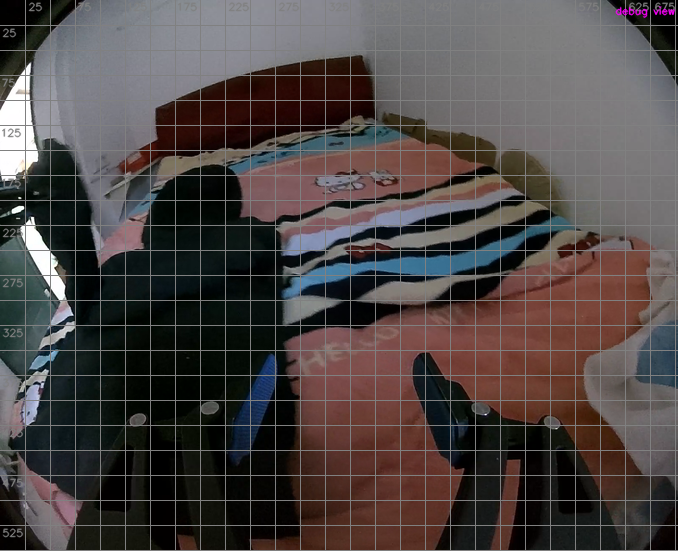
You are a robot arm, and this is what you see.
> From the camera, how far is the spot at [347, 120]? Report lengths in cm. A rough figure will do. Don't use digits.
one hundred forty-five centimetres
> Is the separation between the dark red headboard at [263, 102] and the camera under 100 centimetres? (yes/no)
no
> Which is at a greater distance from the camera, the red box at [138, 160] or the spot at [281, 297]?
the red box at [138, 160]
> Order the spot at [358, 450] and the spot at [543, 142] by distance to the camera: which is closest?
the spot at [358, 450]
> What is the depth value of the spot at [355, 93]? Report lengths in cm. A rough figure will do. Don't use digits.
one hundred thirty-eight centimetres
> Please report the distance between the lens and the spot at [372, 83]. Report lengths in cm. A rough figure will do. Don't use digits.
one hundred thirty-five centimetres
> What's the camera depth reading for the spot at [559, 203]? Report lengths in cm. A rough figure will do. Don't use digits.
forty-four centimetres
